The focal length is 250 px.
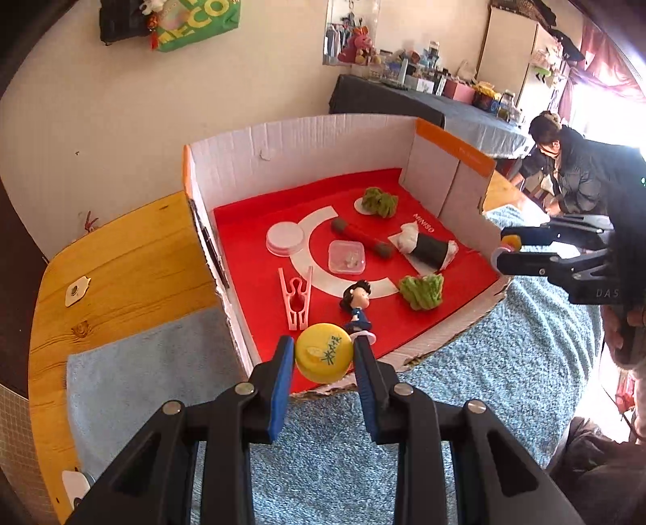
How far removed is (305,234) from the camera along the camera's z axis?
0.259 meters

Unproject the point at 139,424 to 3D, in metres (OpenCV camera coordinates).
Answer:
(-0.149, 0.117, 0.133)

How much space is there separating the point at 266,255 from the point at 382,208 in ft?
0.455

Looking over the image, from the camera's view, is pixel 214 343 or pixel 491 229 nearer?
pixel 214 343

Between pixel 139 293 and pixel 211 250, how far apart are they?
126mm

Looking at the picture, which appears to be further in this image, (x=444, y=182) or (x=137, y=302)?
(x=444, y=182)

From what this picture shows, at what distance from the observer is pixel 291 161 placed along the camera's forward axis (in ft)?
0.801

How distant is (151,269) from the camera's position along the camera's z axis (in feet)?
0.751

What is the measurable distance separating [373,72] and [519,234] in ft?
3.825

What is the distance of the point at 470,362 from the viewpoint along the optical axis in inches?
7.35

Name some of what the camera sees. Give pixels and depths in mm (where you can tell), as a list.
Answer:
- clear square plastic case (346, 257)
- flat white disc lid (285, 238): 239 mm
- glossy honey-coloured wooden table (121, 259): 235 mm
- pink plastic clothes peg (297, 299): 201 mm
- nubby pale-blue towel (154, 364): 167 mm
- red paper floor (296, 196): 275 mm

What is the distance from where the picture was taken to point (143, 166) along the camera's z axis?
827 mm

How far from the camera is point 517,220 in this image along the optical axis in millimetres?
322

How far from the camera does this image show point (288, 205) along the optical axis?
27.9 centimetres

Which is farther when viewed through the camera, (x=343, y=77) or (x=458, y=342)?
(x=343, y=77)

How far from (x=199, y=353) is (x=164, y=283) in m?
0.096

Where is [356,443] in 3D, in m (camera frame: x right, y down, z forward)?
(0.023, 0.116, 0.147)

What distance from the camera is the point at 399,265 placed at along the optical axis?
0.794 ft
